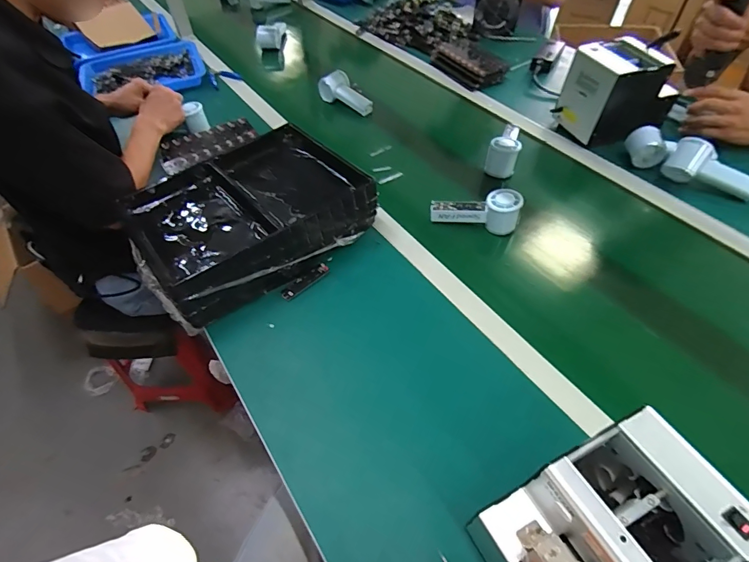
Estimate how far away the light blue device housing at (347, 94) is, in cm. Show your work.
Edges: (326, 75), (365, 116)
True span ≈ 13.8 cm
Span in the image = √((365 − 326)² + (116 − 75)²) = 57 px
Focal length ≈ 410 px
Distance = focal length × true span / span in the image = 410 × 13.8 / 57 = 99.3 cm
